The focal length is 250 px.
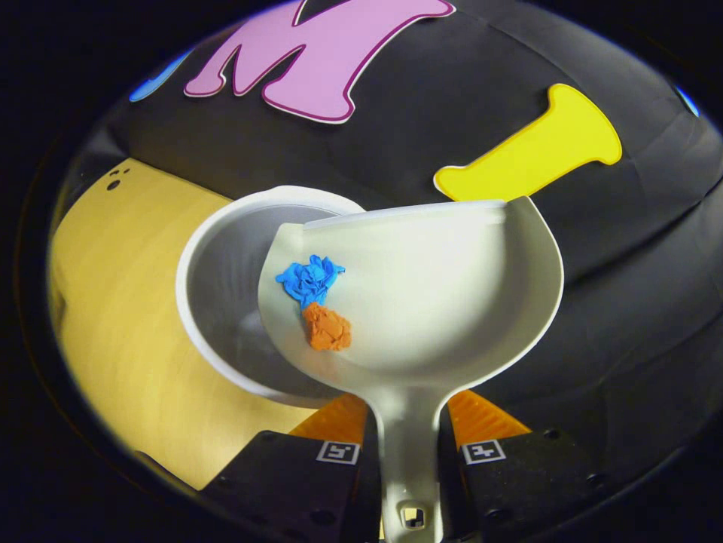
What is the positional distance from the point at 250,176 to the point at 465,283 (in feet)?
1.359

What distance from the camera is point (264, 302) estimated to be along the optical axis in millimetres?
148

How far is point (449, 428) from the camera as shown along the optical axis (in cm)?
7.7

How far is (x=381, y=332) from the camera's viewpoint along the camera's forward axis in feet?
0.499

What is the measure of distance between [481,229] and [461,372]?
0.366 ft

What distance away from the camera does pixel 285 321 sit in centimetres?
15.3

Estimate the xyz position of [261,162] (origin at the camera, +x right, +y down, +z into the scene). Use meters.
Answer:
(-0.177, -0.204, 0.343)

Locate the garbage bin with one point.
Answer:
(225, 264)

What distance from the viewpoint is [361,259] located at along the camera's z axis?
175 mm

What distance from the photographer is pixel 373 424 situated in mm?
91

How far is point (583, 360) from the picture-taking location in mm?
376

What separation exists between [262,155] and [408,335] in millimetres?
374

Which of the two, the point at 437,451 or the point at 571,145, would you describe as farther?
the point at 571,145

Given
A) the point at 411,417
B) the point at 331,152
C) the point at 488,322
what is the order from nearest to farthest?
the point at 411,417
the point at 488,322
the point at 331,152

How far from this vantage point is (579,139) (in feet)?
0.530

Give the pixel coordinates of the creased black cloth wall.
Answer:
[647,249]

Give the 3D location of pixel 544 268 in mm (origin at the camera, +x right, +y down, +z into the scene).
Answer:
(105, -3, 110)

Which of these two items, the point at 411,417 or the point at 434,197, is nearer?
the point at 411,417

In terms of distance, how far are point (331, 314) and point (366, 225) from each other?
0.079 metres
